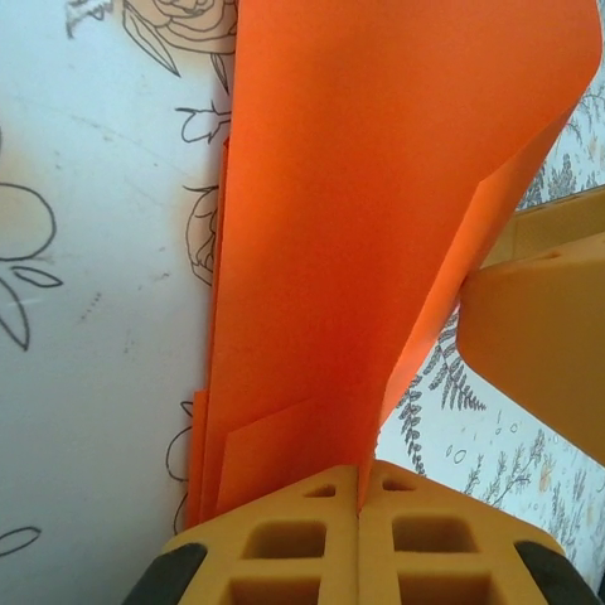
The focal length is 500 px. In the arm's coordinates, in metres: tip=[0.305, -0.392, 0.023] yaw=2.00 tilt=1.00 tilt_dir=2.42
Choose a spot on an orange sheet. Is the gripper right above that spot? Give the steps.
Orange sheet: at (397, 122)
Going straight down, the gripper lands at: (311, 472)
Error right in the picture ≈ 0.000 m
Error up in the picture ≈ 0.066 m
Picture right, in the arm's axes = (cos(yaw), sin(yaw)) = (cos(2.00), sin(2.00)) = (-0.416, 0.909)
Picture up, in the arm's axes = (-sin(yaw), cos(yaw)) = (-0.909, -0.416)
Move = error right × picture right + error up × picture up = 0.000 × (-0.416, 0.909) + 0.066 × (-0.909, -0.416) = (-0.060, -0.027) m
Goal = tip + move = (0.305, -0.392) + (-0.060, -0.027) = (0.245, -0.419) m
Length of the move = √((-0.060)² + (-0.027)²) = 0.066 m
Lined up (within 0.02 m)? 0.066 ≥ 0.02, so no
